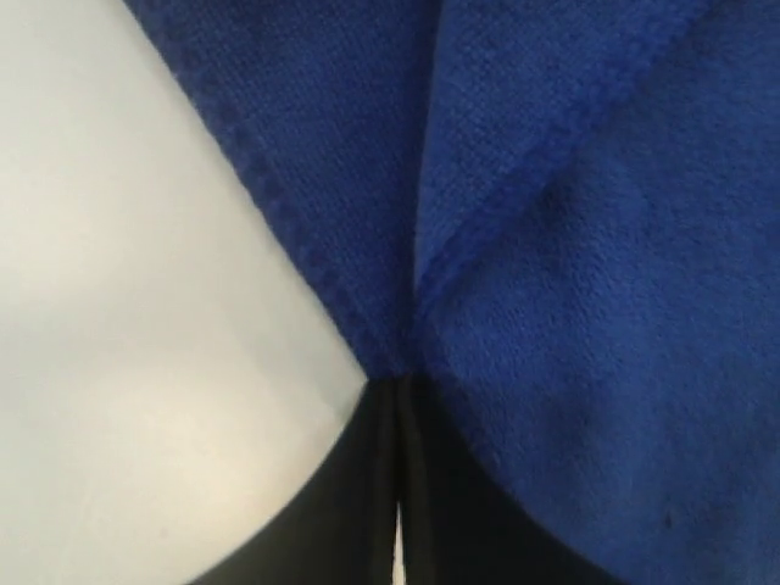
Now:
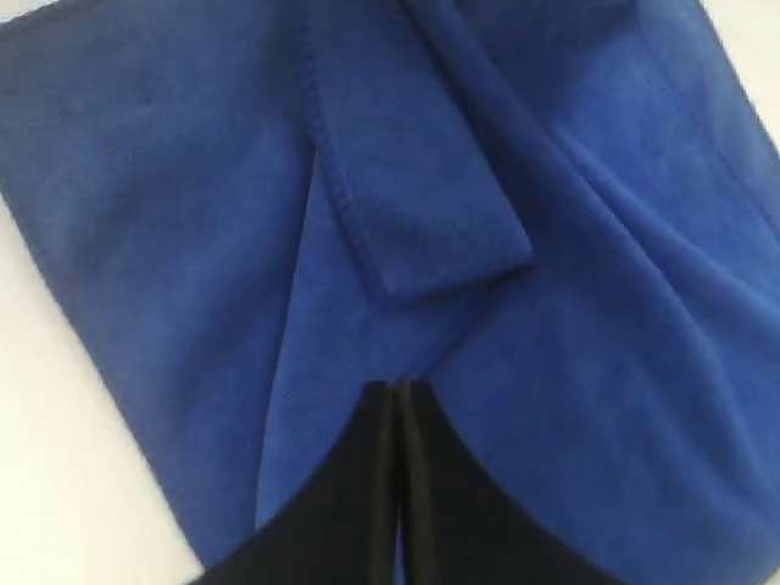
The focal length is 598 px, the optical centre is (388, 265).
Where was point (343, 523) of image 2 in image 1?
on the gripper
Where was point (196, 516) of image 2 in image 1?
[299, 228]
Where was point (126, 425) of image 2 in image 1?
[138, 48]
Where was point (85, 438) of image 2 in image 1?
[61, 70]
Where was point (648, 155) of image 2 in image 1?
out of view
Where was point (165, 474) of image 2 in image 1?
[231, 148]
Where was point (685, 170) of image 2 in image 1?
out of view
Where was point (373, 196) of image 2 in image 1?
out of view
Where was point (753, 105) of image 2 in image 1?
out of view
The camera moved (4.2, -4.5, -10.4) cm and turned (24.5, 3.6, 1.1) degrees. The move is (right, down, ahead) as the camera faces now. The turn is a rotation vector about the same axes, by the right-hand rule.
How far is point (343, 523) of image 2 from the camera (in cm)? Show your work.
In image 1: it moves with the camera, so can't triangulate
Depth by eye: about 7.0 cm
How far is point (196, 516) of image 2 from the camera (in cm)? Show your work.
In image 1: (299, 228)
Lens distortion: small
With the camera's turn undone = (299, 228) rotated by (-24.5, -3.6, -1.1) degrees = (254, 498)
Disparity in x = 254 - 196 = 58 px
Pixels from centre = 254 - 388 = -134 px
Depth = (focal length * move right - pixels from centre * move ahead) / disparity = (598 * 4.2 - (-134) * (-10.4)) / 58 = (2511.6 - 1393.6) / 58 = 1118 / 58 = 19.3 cm
